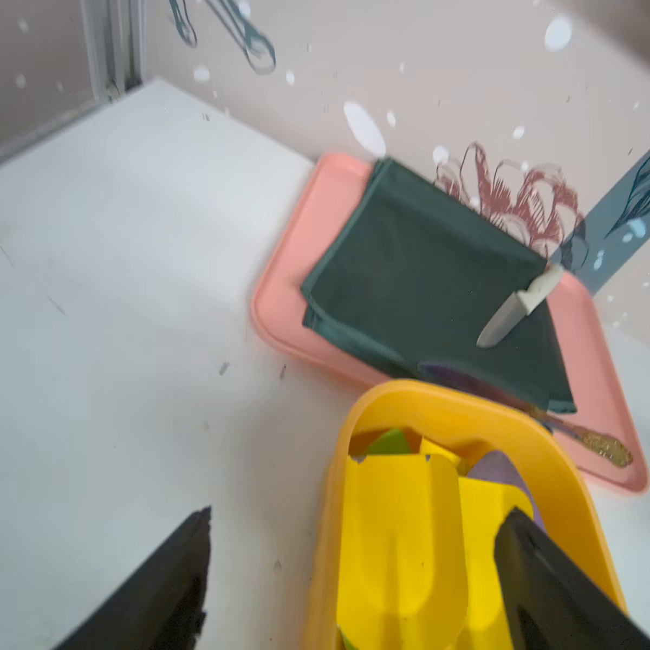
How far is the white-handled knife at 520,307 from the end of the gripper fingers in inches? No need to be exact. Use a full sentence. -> The gap from the gripper tips to the white-handled knife at 520,307 is around 14 inches.
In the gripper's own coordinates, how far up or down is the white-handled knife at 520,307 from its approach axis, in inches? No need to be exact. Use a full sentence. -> For the arm to point straight at the white-handled knife at 520,307, its up/down shift in the gripper frame is 3 inches down.
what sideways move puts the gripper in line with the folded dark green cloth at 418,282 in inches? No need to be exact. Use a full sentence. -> Centering the tool tip on the folded dark green cloth at 418,282 calls for a sideways translation of 2 inches to the right.
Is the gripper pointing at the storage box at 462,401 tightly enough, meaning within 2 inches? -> no
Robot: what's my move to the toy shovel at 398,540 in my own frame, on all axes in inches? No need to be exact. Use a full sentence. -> From the current fingertip position, the toy shovel at 398,540 is reached by moving 1 inch to the right, 3 inches down and 2 inches forward.
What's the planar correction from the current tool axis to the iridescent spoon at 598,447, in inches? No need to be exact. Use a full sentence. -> To center the iridescent spoon at 598,447 on the tool axis, the gripper moves 9 inches to the right and 6 inches down.
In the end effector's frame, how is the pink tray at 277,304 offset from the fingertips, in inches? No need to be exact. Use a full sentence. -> In the gripper's frame, the offset from the fingertips to the pink tray at 277,304 is 2 inches to the left, 1 inch down and 8 inches forward.
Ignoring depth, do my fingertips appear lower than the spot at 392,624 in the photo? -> No.
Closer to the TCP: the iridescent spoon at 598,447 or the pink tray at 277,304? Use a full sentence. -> Among the iridescent spoon at 598,447 and the pink tray at 277,304, the end effector's fingertips are closer to the pink tray.
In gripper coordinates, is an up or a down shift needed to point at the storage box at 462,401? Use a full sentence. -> In the gripper frame, pointing straight at the storage box at 462,401 requires the gripper to move down.
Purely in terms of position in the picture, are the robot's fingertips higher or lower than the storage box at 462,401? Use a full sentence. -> In the picture, the robot's fingertips appear lower than the storage box at 462,401.
